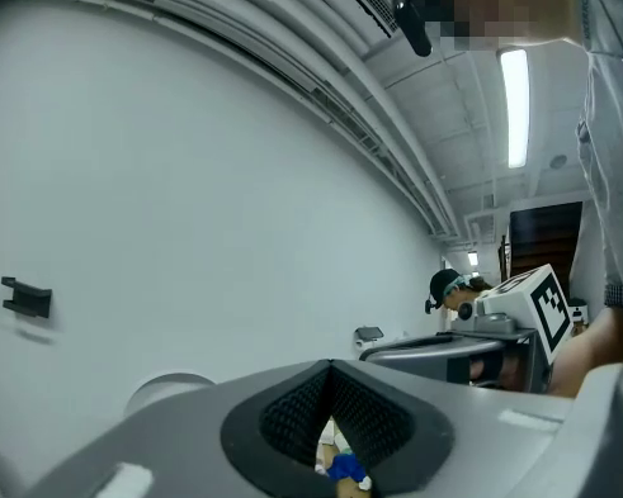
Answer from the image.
> The spot at pixel (165, 356) is how far from the camera (m)? Number only.
0.556
> What's nearer the camera in this picture, the spot at pixel (355, 171) or the spot at pixel (183, 352)?
spot at pixel (183, 352)
> Give the depth of the spot at pixel (494, 157) relative to the camera. Measure in m. Number only.
1.330
> Quick one: depth of the spot at pixel (218, 356) (m)? Number only.
0.684
> camera to the spot at pixel (272, 281) distance pls
Measure in m. Number only.
0.920
> Find the distance between the spot at pixel (165, 356) and the spot at pixel (355, 171). Measure in m. Number only.
1.784
> What is the depth value of the spot at pixel (369, 322) (m)? Number only.
1.390
